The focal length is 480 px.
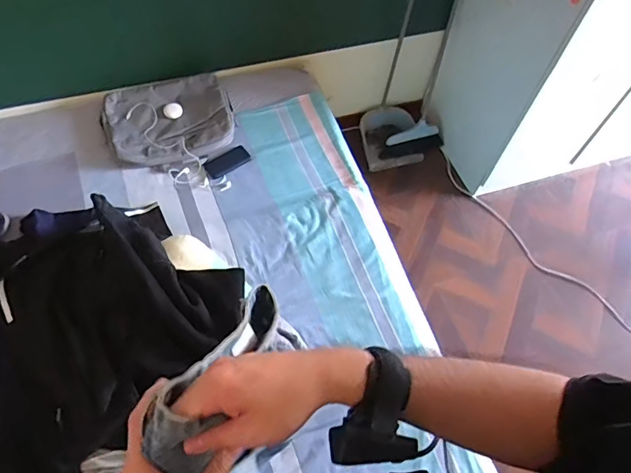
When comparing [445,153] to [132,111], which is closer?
[132,111]

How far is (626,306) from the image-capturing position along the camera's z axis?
5.478 feet

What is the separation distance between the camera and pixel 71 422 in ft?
3.083

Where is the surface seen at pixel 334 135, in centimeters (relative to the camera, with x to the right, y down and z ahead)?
(5.9, -31.8, 147.7)

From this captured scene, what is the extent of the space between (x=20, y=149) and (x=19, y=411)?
80.8 cm

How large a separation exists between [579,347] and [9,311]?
161.8 cm

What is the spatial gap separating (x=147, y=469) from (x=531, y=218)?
172.1 cm

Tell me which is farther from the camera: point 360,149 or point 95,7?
point 360,149

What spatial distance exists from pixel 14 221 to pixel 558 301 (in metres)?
1.699

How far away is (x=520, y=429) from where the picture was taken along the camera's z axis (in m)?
0.406

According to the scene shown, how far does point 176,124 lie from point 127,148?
0.577ft

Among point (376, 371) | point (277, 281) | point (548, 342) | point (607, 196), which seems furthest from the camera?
point (607, 196)

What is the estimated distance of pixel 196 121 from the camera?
148.3cm

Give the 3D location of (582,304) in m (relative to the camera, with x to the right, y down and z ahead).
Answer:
(0.886, 0.225, 1.621)

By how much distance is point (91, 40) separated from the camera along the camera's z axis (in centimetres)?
154.5

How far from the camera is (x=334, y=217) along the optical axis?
1310 millimetres

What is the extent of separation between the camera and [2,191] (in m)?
1.313

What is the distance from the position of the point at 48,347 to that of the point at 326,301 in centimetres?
61.7

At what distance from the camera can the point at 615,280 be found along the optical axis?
5.535ft

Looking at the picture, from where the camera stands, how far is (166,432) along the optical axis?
0.368m

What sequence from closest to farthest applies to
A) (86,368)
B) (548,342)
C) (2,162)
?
(86,368), (2,162), (548,342)

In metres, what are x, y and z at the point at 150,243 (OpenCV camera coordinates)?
(-0.354, 0.015, 1.016)

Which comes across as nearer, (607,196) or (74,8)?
(74,8)
